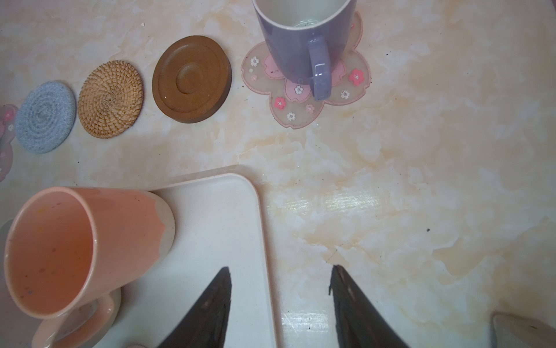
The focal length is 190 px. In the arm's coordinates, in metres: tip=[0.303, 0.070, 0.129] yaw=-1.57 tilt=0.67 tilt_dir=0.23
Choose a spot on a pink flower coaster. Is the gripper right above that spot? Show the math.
Pink flower coaster: at (296, 109)
Spot straight below the gripper: (299, 241)
Error right in the picture ≈ -0.002 m
Error up in the picture ≈ 0.140 m
Picture right, in the arm's axes = (cos(yaw), sin(yaw)) = (cos(-1.57), sin(-1.57)) = (0.001, -1.000)
Picture up, in the arm's axes = (-sin(yaw), cos(yaw)) = (1.000, 0.001)
Move = error right × picture right + error up × picture up = -0.002 × (0.001, -1.000) + 0.140 × (1.000, 0.001) = (0.140, 0.002) m
New position = tip + move = (0.303, 0.070) + (0.140, 0.002) = (0.443, 0.072) m
Distance to move = √(0.140² + 0.002²) = 0.140 m
Lined up (within 0.02 m)? 0.140 ≥ 0.02, so no
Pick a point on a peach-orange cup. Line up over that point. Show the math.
Peach-orange cup: at (64, 264)
Spot straight below the gripper: (299, 241)
Error right in the picture ≈ -0.212 m
Error up in the picture ≈ -0.016 m
Picture right, in the arm's axes = (cos(yaw), sin(yaw)) = (cos(-1.57), sin(-1.57)) = (0.001, -1.000)
Picture up, in the arm's axes = (-sin(yaw), cos(yaw)) = (1.000, 0.001)
Move = error right × picture right + error up × picture up = -0.212 × (0.001, -1.000) + (-0.016) × (1.000, 0.001) = (-0.016, 0.212) m
New position = tip + move = (0.303, 0.070) + (-0.016, 0.212) = (0.287, 0.282) m
Distance to move = √((-0.016)² + 0.212²) = 0.213 m
Lined up already (within 0.02 m)? 0.213 ≥ 0.02, so no
